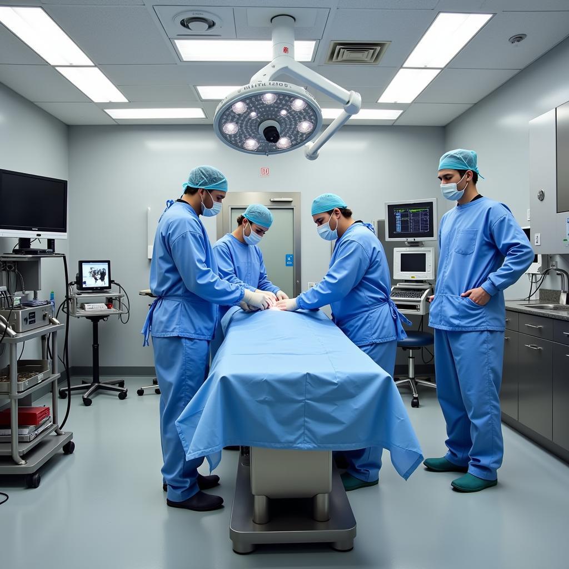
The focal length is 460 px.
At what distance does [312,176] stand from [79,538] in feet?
13.4

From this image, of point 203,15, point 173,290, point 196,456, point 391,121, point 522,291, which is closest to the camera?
point 196,456

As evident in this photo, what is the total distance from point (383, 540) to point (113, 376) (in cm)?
394

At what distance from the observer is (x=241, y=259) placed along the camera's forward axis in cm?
314

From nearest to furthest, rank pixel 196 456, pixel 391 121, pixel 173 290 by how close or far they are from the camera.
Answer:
pixel 196 456 < pixel 173 290 < pixel 391 121

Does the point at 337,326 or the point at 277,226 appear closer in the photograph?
the point at 337,326

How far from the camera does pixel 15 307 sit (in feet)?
9.12

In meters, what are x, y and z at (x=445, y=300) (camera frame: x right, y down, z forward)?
(0.91, 0.09, 2.62)

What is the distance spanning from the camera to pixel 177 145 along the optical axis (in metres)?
5.13

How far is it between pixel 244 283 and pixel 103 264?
92.7 inches

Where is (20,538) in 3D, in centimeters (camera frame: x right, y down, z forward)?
(-118, 114, 208)

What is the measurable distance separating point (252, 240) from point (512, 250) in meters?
1.59

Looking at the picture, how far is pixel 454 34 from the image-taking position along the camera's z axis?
10.3 feet

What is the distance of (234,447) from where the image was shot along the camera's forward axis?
3.28 meters

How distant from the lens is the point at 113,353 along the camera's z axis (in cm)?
519

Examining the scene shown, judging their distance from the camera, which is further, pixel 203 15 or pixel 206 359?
pixel 203 15

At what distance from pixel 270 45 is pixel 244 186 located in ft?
6.61

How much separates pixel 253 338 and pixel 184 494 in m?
1.00

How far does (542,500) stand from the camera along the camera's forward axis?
94.7 inches

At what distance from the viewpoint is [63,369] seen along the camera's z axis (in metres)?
4.96

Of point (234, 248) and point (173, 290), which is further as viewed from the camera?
point (234, 248)

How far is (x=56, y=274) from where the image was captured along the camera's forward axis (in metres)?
4.82

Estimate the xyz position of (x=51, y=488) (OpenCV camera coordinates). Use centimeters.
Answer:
(-129, 113, 257)
